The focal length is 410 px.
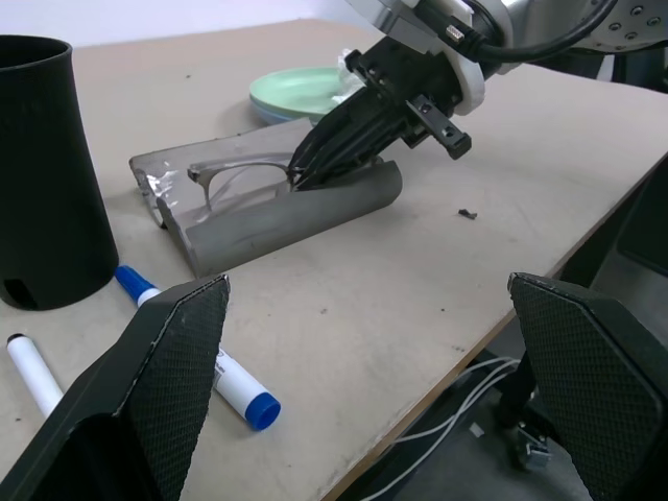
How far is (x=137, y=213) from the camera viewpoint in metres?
0.283

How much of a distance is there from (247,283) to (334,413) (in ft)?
0.302

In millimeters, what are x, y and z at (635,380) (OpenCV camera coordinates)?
(45, 19, 61)

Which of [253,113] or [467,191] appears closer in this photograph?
[467,191]

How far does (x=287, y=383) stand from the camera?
0.176m

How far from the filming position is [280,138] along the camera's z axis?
0.281 meters

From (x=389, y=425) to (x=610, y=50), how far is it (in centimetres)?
25.4

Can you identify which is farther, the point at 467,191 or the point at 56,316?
the point at 467,191

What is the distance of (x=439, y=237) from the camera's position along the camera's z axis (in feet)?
0.867

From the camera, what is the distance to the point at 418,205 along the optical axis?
0.974 feet

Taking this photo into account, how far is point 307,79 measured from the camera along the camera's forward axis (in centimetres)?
49.8

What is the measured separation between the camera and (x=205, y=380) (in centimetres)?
8.4

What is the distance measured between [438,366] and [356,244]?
0.098 metres

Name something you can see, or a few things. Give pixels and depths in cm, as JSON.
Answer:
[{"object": "open grey case", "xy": [278, 220], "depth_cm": 24.5}]

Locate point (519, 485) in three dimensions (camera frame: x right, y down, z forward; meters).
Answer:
(0.404, 0.504, 0.888)

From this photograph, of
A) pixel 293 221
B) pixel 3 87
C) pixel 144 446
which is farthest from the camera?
pixel 293 221

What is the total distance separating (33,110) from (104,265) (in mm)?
86

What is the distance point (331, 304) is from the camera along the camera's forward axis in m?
0.215
